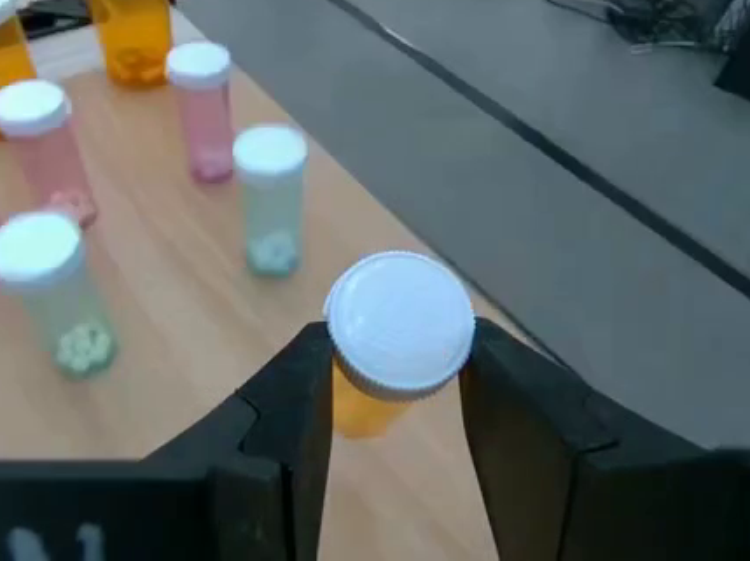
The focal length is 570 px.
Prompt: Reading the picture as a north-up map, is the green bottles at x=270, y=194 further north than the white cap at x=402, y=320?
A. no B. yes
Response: B

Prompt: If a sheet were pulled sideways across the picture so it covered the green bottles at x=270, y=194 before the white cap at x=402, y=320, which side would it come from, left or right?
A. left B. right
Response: A

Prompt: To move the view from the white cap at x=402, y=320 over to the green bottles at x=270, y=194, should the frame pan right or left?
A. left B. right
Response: A

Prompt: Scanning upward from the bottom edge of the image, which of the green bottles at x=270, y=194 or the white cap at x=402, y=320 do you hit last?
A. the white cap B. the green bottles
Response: B

